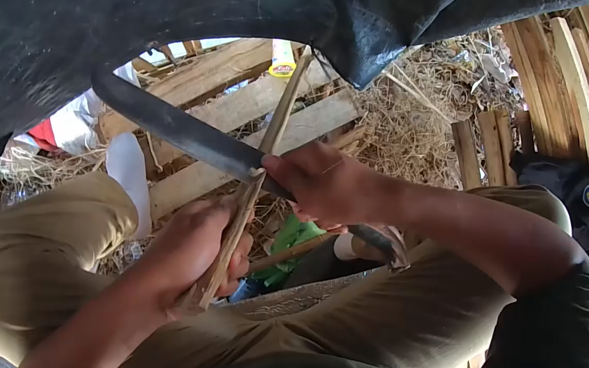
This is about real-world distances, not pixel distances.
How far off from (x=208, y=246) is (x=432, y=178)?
3.688ft

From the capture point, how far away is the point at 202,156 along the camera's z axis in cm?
30.3

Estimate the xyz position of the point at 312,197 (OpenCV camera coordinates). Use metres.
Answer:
(0.016, 0.012, 0.280)

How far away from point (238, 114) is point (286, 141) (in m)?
0.136

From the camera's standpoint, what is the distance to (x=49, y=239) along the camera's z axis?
12.46 inches

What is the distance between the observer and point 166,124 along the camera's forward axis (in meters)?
0.299

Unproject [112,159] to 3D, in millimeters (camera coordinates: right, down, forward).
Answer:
(-447, -67, 693)

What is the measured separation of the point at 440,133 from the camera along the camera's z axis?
112.4cm

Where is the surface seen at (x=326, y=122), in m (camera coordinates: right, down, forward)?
(0.080, -0.150, 0.772)

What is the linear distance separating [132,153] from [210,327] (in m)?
0.490

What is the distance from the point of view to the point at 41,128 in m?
0.532

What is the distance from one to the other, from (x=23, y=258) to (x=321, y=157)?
356mm

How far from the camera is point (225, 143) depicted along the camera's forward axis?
308 millimetres

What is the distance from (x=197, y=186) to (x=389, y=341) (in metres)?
0.552

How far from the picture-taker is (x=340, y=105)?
77.5cm

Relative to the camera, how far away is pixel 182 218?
244mm

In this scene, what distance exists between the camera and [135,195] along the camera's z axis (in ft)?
2.208
